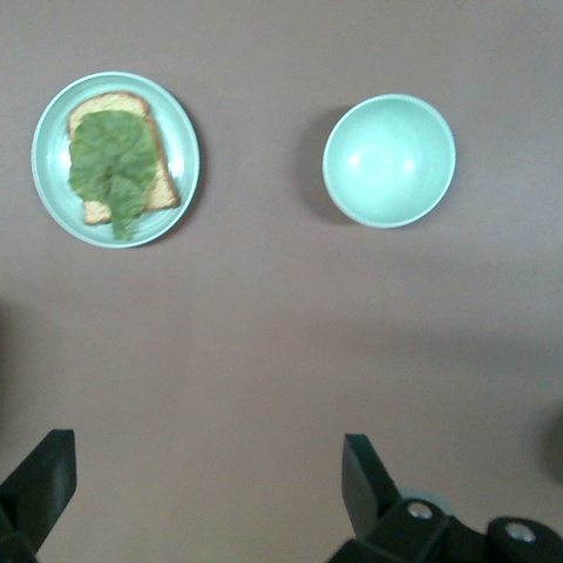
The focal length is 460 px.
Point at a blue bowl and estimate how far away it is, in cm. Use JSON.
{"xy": [389, 155], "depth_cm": 51.4}
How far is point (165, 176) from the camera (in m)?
0.527
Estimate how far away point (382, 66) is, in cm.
50.8
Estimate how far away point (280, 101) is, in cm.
52.4
